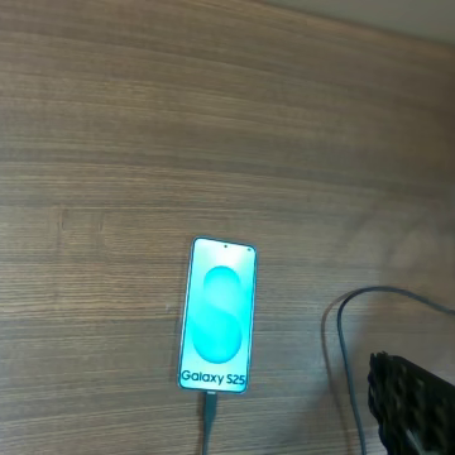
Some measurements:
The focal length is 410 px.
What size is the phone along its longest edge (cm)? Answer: 14.3 centimeters
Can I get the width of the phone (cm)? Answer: 7.0 centimeters
